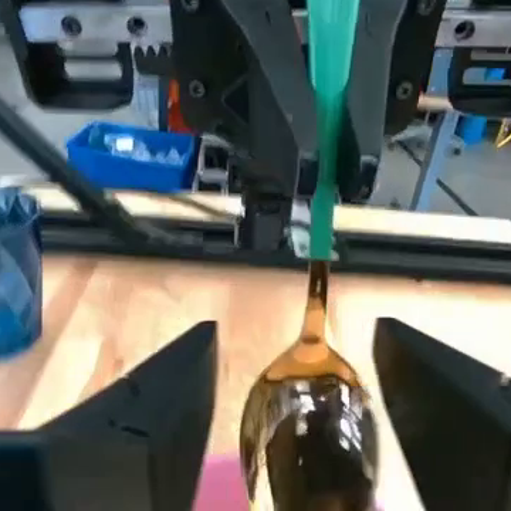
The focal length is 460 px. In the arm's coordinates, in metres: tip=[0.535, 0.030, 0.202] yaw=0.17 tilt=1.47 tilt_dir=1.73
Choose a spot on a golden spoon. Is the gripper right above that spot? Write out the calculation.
Golden spoon: pixel (307, 418)
Spot straight below the gripper: (295, 335)
Gap right in the image ≈ 0.001 m
Gap up in the image ≈ -0.024 m
Image right, in the arm's axes = (cos(yaw), sin(yaw)) = (cos(0.17), sin(0.17)) = (0.986, 0.169)
Image up, in the arm's axes = (-sin(yaw), cos(yaw)) = (-0.169, 0.986)
Move = gap right × image right + gap up × image up = 0.001 × (0.986, 0.169) + (-0.024) × (-0.169, 0.986) = (0.005, -0.023) m
New position = tip + move = (0.535, 0.030) + (0.005, -0.023) = (0.540, 0.007) m
Distance to move = √(0.005² + (-0.023)²) = 0.024 m
Lined up (within 0.02 m)? 0.024 ≥ 0.02, so no
